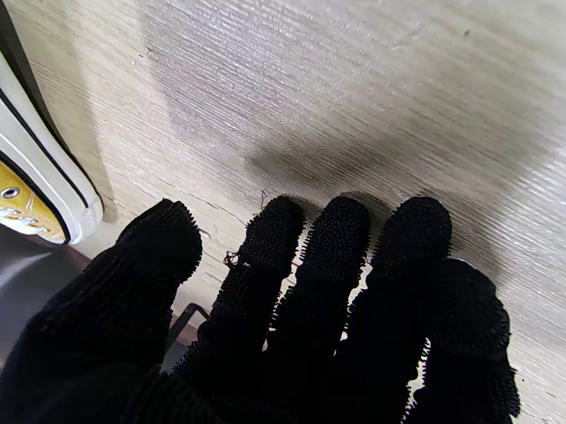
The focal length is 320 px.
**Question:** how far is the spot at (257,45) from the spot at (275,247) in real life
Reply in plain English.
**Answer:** The real-world distance between the spot at (275,247) and the spot at (257,45) is approximately 5.7 centimetres.

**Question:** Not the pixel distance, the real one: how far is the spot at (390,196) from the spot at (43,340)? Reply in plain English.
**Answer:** The spot at (390,196) and the spot at (43,340) are 8.9 centimetres apart.

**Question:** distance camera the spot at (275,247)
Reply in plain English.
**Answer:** The estimated depth of the spot at (275,247) from the camera is 10.2 centimetres.

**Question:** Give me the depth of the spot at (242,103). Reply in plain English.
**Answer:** Looking through the camera, the spot at (242,103) is about 9.7 centimetres away.

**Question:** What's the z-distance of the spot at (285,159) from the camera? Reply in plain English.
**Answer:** The distance from the camera to the spot at (285,159) is 10.7 centimetres.

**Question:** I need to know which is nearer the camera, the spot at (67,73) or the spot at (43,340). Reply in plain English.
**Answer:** When the spot at (67,73) and the spot at (43,340) are compared by distance to the camera, the closer is the spot at (43,340).

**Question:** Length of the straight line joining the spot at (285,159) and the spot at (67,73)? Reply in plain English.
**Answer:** The distance from the spot at (285,159) to the spot at (67,73) is 10.3 centimetres.

